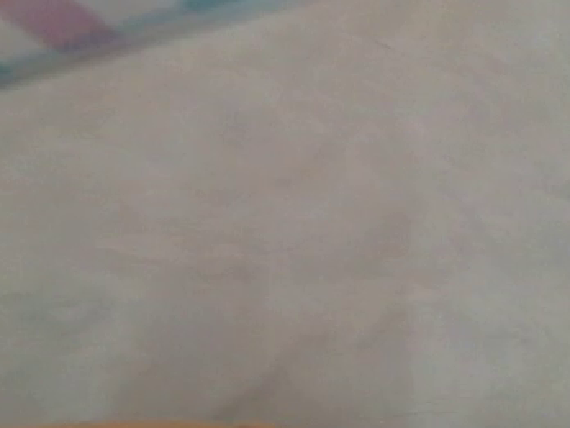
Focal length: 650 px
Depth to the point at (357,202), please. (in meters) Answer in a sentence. From where the picture was taken, the point at (357,202) is about 0.446 meters away.
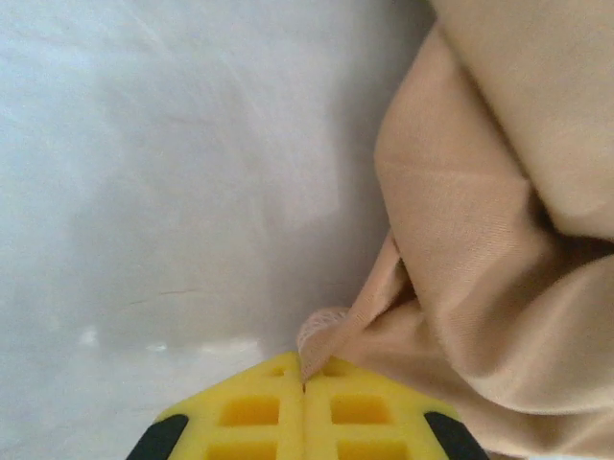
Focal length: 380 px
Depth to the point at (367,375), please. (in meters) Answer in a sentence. From where the picture was taken, the point at (367,375) is about 0.076 meters away.
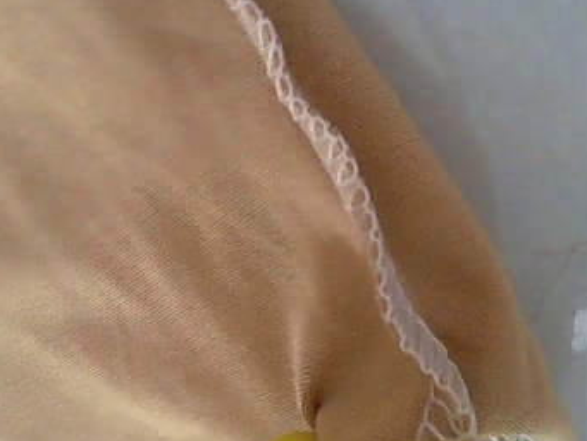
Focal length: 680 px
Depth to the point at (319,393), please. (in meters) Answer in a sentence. From where the picture was taken, the point at (319,393) is about 0.093 meters away.
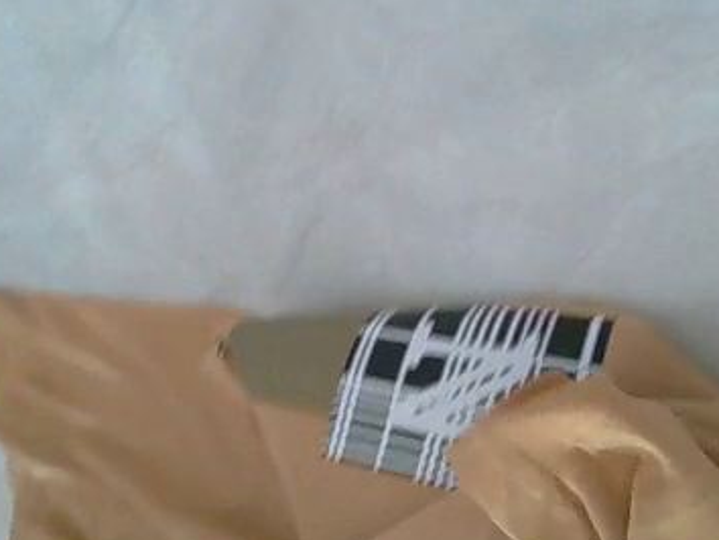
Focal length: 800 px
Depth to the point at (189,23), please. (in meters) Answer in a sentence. From where the picture was taken, the point at (189,23) is about 0.319 meters away.
